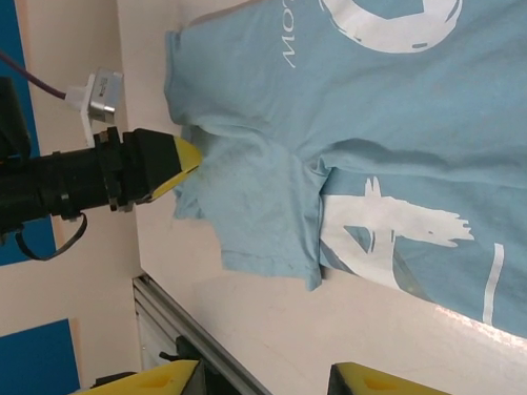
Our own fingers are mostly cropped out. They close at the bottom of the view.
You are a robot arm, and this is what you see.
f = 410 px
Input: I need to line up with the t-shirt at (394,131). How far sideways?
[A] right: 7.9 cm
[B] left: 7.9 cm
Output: A
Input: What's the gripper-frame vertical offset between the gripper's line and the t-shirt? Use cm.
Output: Up: 1.4 cm.
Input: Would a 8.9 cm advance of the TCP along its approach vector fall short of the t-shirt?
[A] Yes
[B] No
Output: A
